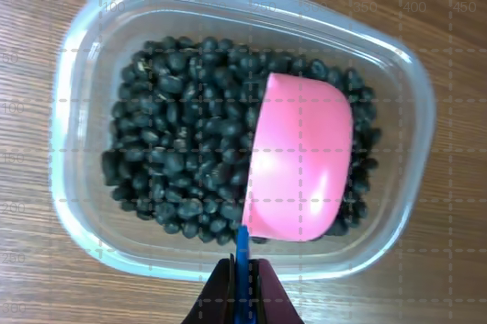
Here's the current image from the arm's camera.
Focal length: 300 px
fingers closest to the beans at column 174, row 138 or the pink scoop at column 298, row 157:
The pink scoop
